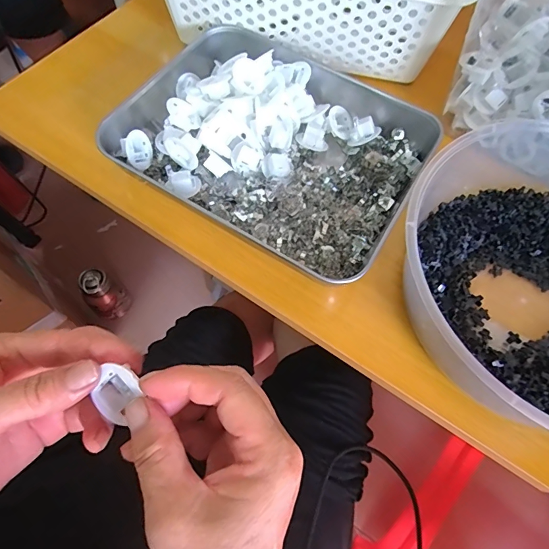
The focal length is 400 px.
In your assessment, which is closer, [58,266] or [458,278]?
[458,278]

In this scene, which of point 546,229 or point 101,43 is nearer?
point 546,229

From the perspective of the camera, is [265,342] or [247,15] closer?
[247,15]

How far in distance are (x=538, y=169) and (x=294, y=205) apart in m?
0.242

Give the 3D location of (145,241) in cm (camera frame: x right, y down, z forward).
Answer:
(-30.2, -7.6, 92.9)

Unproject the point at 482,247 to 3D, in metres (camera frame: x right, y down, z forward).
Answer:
(0.178, -0.023, 0.339)

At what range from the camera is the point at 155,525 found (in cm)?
15.8

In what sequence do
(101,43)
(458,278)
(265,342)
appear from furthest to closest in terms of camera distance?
1. (265,342)
2. (101,43)
3. (458,278)

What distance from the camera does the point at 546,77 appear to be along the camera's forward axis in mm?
323

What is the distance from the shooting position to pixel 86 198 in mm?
930

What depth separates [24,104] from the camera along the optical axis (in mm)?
445

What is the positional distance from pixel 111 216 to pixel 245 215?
27.27 inches

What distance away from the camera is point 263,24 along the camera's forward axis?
0.383 metres

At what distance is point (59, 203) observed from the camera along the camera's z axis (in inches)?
36.06

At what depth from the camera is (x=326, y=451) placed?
360mm

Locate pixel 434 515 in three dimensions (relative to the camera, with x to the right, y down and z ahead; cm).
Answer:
(22.0, 33.2, 54.7)

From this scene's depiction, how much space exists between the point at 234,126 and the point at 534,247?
0.283 metres

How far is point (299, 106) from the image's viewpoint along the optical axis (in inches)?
15.06

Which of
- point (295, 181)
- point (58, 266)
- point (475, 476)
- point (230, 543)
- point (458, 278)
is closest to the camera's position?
point (230, 543)

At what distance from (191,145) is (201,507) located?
0.287 metres

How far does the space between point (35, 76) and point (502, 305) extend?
0.521 m

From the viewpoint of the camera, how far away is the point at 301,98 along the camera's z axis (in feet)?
1.255

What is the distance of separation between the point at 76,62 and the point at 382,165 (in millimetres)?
378
